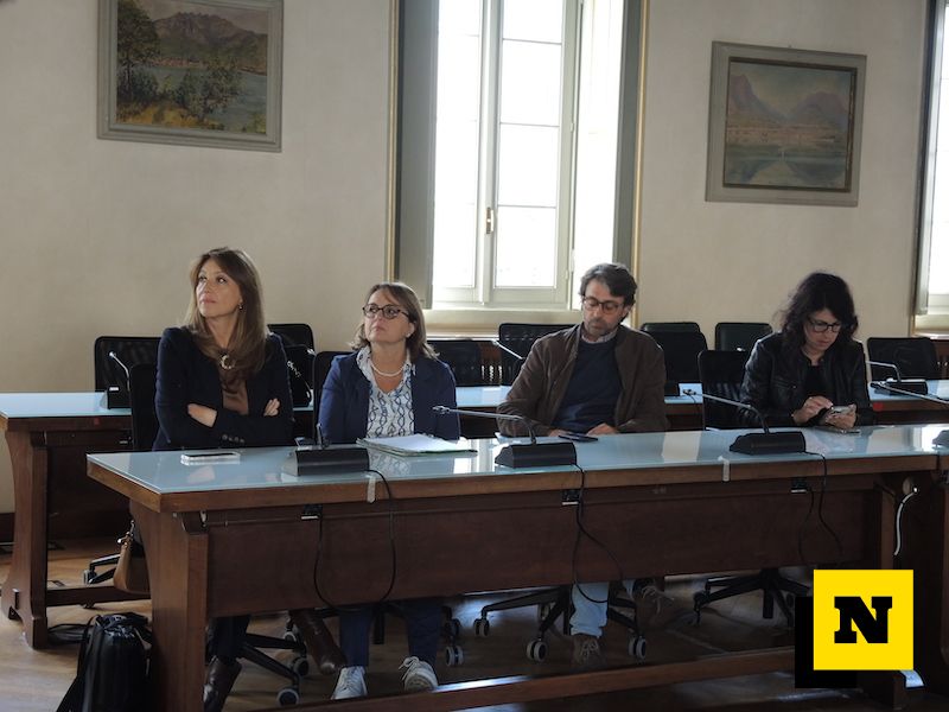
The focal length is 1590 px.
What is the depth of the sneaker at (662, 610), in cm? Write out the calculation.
Opposite edges: (637, 613), (690, 613)
True size parallel to the image plane ≈ 18.8 cm
Size in the image = 690 - 637 = 53 px
Distance from the camera = focal length · true size / size in the image = 1590 · 18.8 / 53 = 564.0 cm
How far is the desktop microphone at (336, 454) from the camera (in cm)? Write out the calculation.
Opposite edges: (295, 457), (369, 454)
True size parallel to the image plane ≈ 19.8 cm
Size in the image = √((369 - 295)² + (457 - 454)²) = 74 px
Distance from the camera = focal length · true size / size in the image = 1590 · 19.8 / 74 = 425.4 cm
